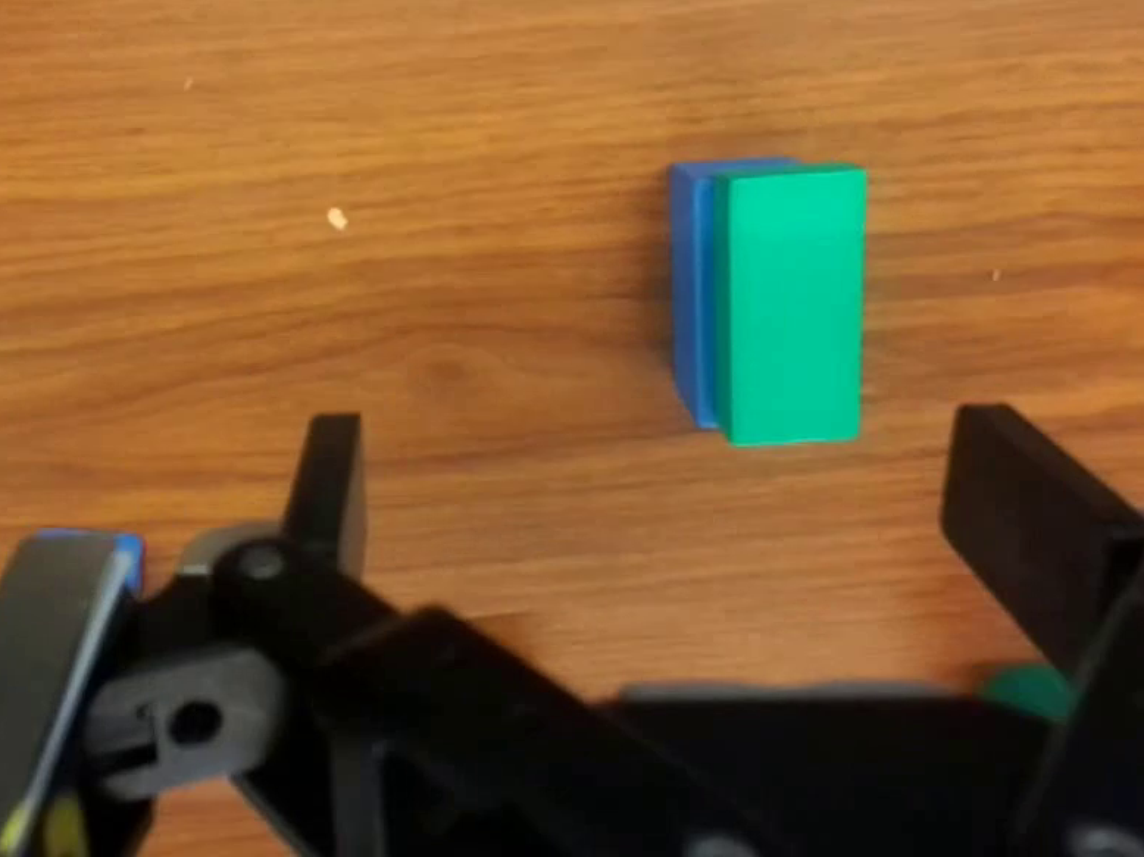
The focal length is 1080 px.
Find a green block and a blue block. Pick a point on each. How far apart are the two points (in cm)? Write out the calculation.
Green block: at (788, 212), depth ≈ 22.5 cm
Blue block: at (690, 175), depth ≈ 24.9 cm
Difference in the image plane ≈ 1.9 cm
Depth difference = 24.9 - 22.5 = 2.4 cm
Straight-line distance = √(difference in the image plane² + depth difference²) = √(1.9² + 2.4²) = 3.1 cm
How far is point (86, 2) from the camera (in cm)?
25.9
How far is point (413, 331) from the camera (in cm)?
28.2
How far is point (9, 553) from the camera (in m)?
0.302
